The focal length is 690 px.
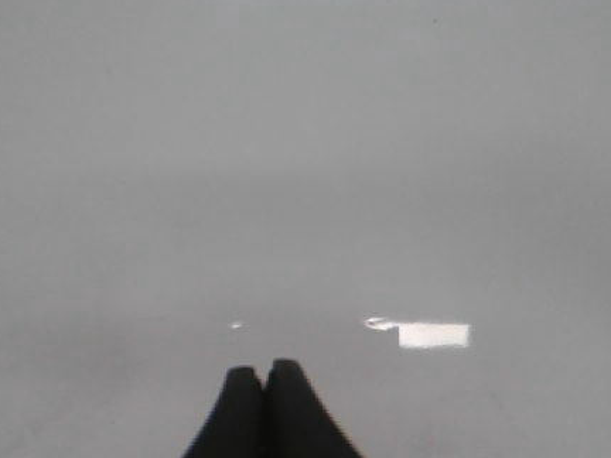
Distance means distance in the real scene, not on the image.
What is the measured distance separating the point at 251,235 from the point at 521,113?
5.27 inches

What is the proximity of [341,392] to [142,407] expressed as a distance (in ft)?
0.299

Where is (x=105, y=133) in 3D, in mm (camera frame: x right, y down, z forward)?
(-93, -45, 319)

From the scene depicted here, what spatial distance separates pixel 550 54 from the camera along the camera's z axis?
1.053ft

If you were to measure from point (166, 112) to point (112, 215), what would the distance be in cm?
5.4

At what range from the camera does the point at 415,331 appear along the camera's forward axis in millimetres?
315

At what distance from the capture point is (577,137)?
1.048ft

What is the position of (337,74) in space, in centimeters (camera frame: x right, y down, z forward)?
(1.5, -7.1, 32.1)

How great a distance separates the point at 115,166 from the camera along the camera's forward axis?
0.318 meters

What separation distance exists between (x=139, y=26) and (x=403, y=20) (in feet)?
0.402

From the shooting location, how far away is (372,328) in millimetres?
315

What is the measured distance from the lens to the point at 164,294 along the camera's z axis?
315mm

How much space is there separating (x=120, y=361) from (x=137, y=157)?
9.4 cm

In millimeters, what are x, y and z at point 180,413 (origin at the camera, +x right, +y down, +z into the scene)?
(-57, 84, 313)

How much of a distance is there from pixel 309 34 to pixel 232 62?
3.8 cm

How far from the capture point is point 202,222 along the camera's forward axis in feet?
1.040

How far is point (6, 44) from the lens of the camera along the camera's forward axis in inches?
12.60

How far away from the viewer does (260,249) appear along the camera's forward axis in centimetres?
31.7
